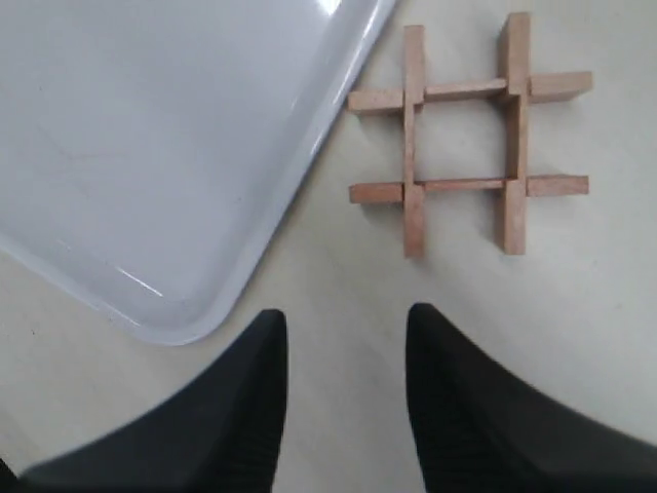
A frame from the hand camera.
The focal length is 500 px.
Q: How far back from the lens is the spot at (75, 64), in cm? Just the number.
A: 20.6
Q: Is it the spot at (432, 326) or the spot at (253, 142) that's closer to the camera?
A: spot at (432, 326)
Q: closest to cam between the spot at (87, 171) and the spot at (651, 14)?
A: spot at (651, 14)
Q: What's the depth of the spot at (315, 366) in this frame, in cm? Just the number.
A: 20.3
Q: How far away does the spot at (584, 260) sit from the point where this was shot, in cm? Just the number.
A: 18.4
